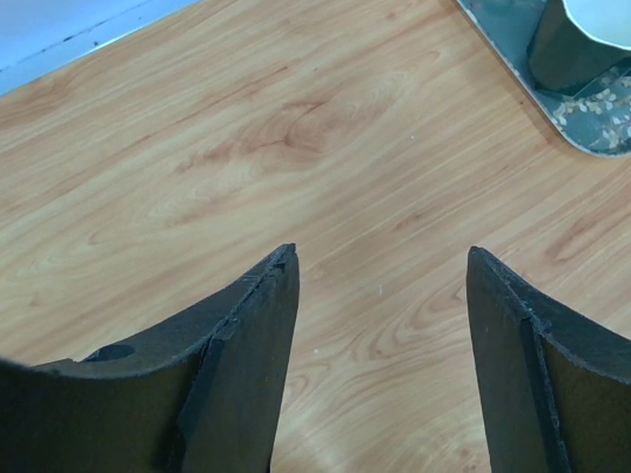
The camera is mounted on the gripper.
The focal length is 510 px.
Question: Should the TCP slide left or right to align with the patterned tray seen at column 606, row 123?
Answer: right

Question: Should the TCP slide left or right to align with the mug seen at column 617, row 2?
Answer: right

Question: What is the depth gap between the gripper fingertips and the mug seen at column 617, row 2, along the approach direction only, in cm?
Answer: 22 centimetres

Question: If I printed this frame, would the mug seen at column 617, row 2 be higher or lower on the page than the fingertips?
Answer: higher

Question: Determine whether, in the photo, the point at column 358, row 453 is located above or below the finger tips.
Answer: below

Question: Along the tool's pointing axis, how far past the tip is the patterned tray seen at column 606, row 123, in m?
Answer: 0.23 metres

